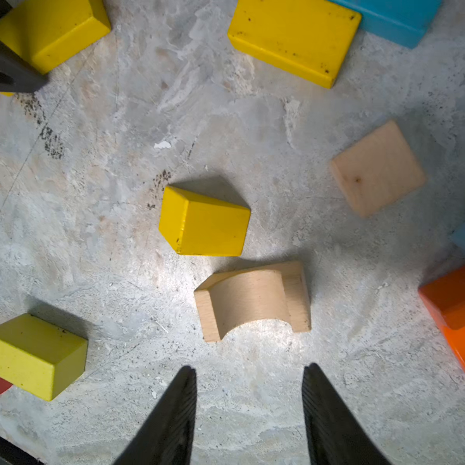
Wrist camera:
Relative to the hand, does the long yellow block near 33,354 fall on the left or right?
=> Left.
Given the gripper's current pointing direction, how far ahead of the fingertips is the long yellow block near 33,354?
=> 0.058 m.
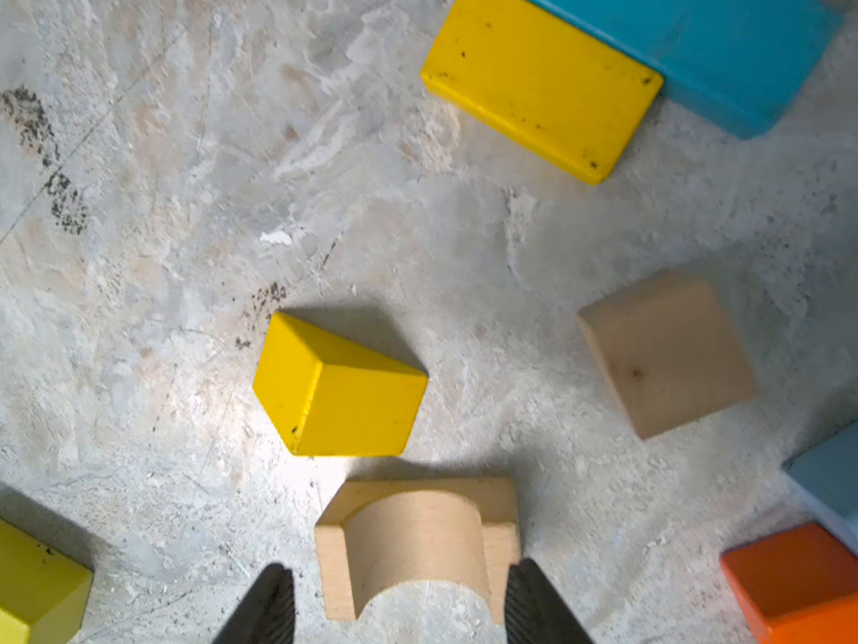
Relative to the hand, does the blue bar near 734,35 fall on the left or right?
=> Right.
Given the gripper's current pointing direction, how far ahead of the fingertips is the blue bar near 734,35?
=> 0.080 m.
